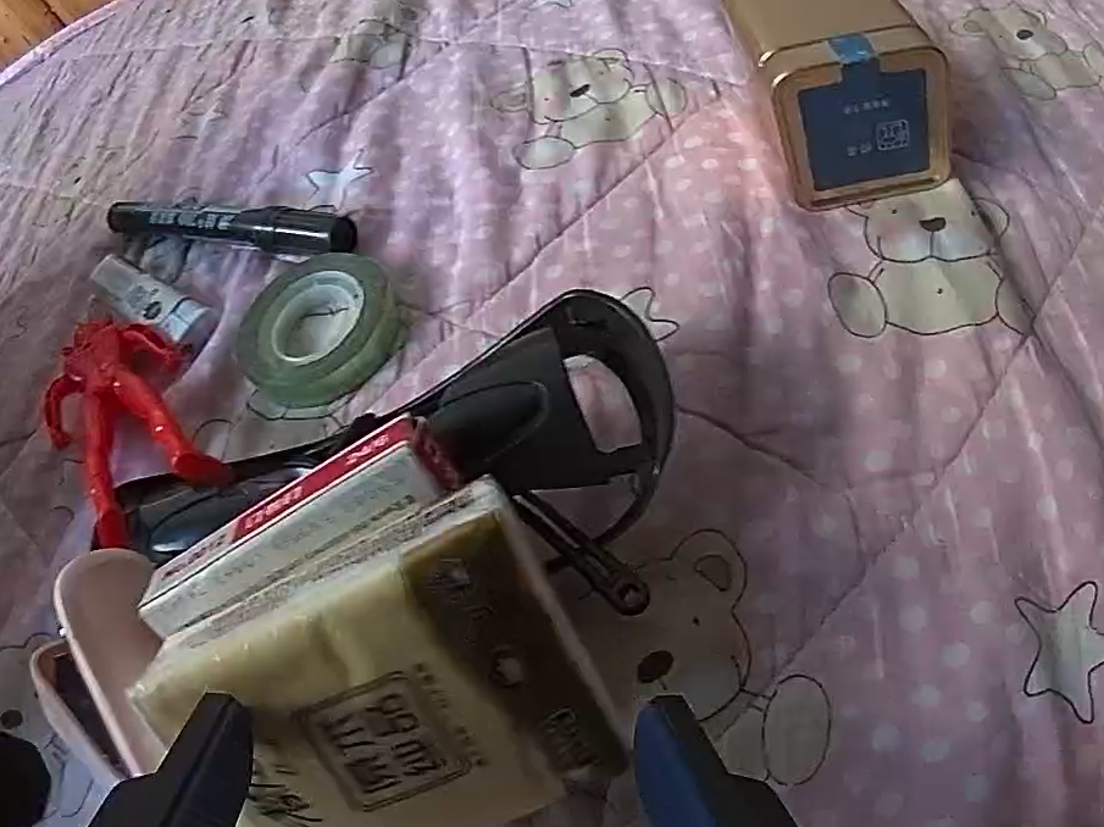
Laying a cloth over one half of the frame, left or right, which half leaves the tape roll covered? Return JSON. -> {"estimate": "left"}
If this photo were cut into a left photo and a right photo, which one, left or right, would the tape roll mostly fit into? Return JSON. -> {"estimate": "left"}
